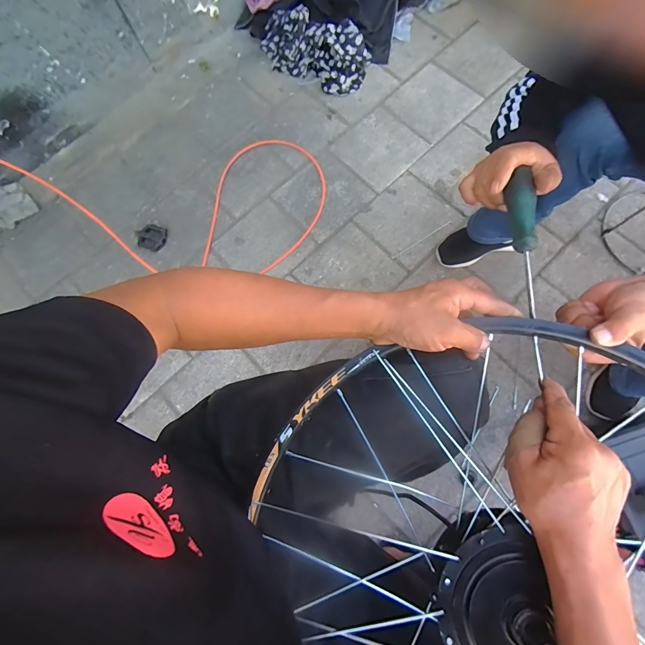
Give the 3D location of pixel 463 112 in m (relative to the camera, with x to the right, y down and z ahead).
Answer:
(0.463, -0.692, 1.120)

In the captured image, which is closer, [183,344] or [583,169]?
[183,344]

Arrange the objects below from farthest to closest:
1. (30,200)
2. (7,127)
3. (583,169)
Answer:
(30,200) → (7,127) → (583,169)

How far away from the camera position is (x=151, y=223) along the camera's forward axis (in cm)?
105.7

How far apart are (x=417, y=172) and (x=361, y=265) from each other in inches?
14.51

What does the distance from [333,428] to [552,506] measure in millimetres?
212

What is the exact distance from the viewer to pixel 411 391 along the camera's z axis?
0.376 m

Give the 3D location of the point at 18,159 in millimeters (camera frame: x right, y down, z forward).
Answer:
(-932, -499, 1045)

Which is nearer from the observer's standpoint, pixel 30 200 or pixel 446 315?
pixel 446 315

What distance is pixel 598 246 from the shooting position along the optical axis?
36.90 inches

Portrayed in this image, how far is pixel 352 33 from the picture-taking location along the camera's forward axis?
1.150m

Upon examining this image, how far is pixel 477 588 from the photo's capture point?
315 mm

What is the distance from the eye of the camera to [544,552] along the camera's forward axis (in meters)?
0.287

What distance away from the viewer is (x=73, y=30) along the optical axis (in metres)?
0.988

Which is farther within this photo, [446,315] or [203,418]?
[203,418]

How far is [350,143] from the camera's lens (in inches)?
42.83

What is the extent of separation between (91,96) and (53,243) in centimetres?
47.6

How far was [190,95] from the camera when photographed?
119.1 centimetres

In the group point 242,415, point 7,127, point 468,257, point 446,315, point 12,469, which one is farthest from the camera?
point 7,127

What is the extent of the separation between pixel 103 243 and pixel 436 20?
1.417 meters

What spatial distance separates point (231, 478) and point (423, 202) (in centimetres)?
92.1

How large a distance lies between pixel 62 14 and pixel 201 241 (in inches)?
28.83

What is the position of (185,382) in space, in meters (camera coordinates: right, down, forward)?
(-0.384, 0.169, 0.955)
